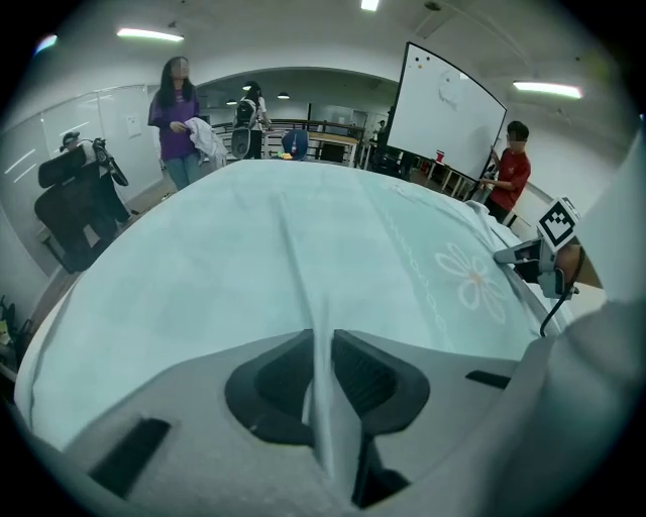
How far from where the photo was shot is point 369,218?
241 mm

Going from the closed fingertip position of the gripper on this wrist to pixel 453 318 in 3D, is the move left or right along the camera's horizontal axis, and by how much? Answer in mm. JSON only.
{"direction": "right", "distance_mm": 145}

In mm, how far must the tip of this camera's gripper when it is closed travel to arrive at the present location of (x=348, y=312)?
30

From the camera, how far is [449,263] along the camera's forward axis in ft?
0.634

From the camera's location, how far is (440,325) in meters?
0.134

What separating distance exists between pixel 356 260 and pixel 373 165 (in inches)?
100.45

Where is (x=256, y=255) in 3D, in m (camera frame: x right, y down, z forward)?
(-0.070, -0.001, 0.156)

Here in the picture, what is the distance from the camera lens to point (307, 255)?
16.7 cm

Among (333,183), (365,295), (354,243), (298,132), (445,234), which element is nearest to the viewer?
(365,295)

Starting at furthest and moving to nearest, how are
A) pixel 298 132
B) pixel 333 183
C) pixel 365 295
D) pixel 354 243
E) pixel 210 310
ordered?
pixel 298 132, pixel 333 183, pixel 354 243, pixel 365 295, pixel 210 310

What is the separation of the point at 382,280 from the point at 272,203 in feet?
0.682

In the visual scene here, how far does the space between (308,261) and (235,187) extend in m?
0.274

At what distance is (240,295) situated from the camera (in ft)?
0.434

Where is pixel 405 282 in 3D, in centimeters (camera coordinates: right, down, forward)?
(9.3, 2.9, 15.9)

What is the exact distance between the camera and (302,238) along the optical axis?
186 mm

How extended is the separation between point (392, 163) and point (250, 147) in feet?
6.899

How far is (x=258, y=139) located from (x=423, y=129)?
84.05 inches

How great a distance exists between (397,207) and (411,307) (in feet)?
0.724

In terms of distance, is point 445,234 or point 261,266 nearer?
point 261,266

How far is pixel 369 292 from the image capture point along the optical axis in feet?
0.489

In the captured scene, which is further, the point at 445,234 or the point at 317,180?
the point at 317,180

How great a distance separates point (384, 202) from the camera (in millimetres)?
294

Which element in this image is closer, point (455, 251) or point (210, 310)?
point (210, 310)

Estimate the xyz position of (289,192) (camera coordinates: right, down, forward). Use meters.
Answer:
(-0.066, -0.127, 0.284)

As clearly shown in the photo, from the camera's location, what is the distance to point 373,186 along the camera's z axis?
0.362m

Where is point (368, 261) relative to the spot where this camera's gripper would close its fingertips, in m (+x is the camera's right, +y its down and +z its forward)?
(0.046, -0.049, 0.065)
